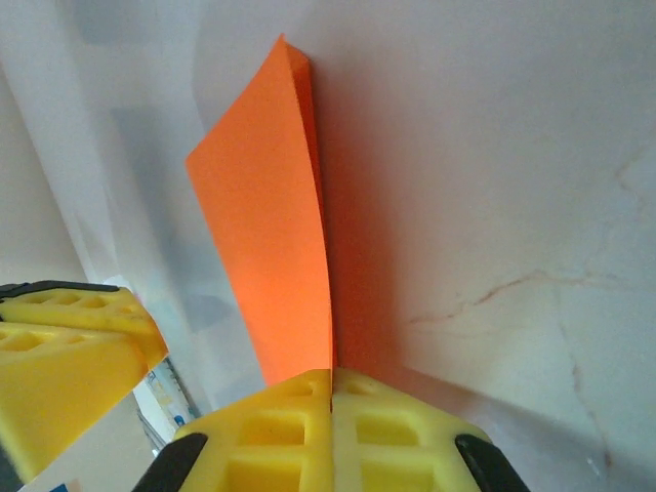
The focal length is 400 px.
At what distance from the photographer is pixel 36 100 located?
42.6cm

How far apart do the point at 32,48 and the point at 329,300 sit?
1.287 feet

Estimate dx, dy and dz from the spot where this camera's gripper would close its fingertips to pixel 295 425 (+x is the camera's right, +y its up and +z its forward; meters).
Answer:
(-0.007, 0.001, -0.022)

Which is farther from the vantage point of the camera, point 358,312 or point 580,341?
point 358,312

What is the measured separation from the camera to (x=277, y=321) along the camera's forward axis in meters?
0.145

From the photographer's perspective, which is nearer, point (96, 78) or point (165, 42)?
point (165, 42)

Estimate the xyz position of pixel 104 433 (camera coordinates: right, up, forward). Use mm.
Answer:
(-356, -300, 639)

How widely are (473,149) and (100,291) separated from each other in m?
0.146

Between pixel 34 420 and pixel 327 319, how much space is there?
0.268 ft

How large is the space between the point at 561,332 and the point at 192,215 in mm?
157

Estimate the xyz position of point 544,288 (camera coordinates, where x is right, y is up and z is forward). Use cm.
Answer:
(3.8, -0.7, 6.9)

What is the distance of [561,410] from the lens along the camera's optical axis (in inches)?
2.93

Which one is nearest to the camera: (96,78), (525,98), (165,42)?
(525,98)

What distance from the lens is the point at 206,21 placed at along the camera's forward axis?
0.123 meters

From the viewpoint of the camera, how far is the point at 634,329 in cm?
6.1

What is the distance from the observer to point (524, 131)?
0.208ft

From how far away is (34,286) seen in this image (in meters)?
0.159

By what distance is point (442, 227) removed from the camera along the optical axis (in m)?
0.082

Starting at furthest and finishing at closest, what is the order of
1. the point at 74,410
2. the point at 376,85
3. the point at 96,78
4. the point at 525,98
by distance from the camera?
the point at 96,78 > the point at 74,410 > the point at 376,85 > the point at 525,98

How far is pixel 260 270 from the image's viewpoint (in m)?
0.142

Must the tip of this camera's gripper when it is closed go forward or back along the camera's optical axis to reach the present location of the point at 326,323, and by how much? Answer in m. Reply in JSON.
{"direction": "forward", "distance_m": 0.025}

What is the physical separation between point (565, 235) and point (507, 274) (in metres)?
0.013

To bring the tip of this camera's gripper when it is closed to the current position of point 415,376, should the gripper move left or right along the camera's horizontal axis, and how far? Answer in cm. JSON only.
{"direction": "right", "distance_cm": 2.2}

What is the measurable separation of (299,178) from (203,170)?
0.061 m

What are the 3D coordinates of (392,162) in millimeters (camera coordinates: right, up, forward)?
(14, 18, 86)

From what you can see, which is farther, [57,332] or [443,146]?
[57,332]

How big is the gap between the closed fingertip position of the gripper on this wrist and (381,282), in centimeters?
2.8
